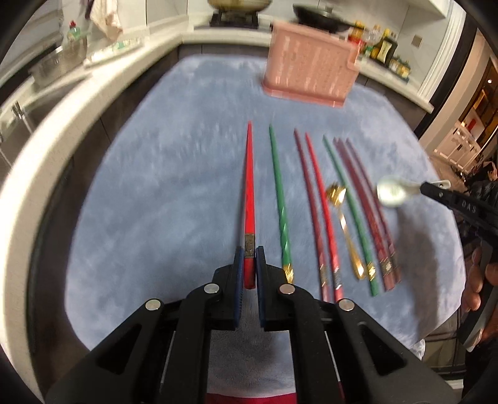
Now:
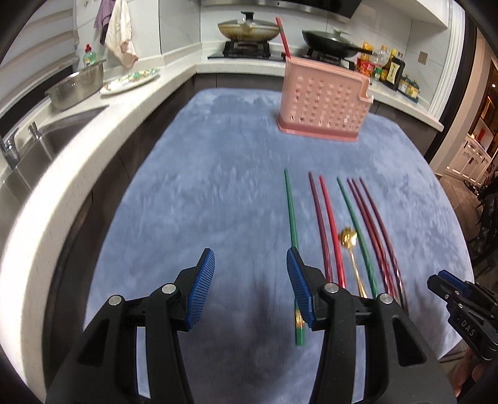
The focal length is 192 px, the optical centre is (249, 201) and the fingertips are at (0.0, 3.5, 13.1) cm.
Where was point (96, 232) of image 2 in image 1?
[75, 195]
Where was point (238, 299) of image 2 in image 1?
[221, 253]
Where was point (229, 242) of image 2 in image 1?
[211, 195]
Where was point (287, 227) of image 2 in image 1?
[272, 179]
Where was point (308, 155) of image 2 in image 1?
[294, 114]
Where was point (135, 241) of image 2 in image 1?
[115, 200]
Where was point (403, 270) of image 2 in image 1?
[393, 233]
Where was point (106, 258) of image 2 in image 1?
[85, 221]
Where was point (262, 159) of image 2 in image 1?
[246, 116]
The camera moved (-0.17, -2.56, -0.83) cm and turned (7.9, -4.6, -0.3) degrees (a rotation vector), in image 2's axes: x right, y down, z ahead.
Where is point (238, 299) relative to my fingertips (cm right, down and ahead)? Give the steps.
Match in image 1: (221, 253)
Lens distortion: too large to triangulate
Depth by eye ~ 17.6 cm
Right of the camera ~ -1.1 cm
Down from the camera ~ 9.9 cm
From the fingertips = (right, down, depth) - fingertips = (-1.1, 9.9, 17.6) - (0.0, 3.5, 13.1) = (-1.1, 6.4, 4.5) cm
Would the fingertips close on that exact spot? no
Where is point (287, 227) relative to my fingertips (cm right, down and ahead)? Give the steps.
Match in image 1: (272, 179)
Lens distortion: small
Corrected for the turn = (272, 179) rotated by (-7.9, 4.6, 0.3) degrees = (288, 206)
Shift in y = 206 - 227 = -21 px
Pixels from centre = 206 - 201 = 5 px
Depth = (focal length * move down - pixels from centre * move ahead) / shift = (192 * (-2.56) - 5 * (-0.83)) / (-21) = (-491.52 - (-4.15)) / (-21) = -487.37 / (-21) = 23.2 cm
Right of the camera = (x - centre x) * depth / focal length = (287 - 249) * 23.2 / 192 = 4.6 cm
Down from the camera = (y - centre y) * depth / focal length = (227 - 201) * 23.2 / 192 = 3.1 cm
From the fingertips = (right, down, depth) - fingertips = (4.6, 3.1, 23.2) - (0.0, 3.5, 13.1) = (4.6, -0.4, 10.1) cm
Would the fingertips close on that exact spot? no
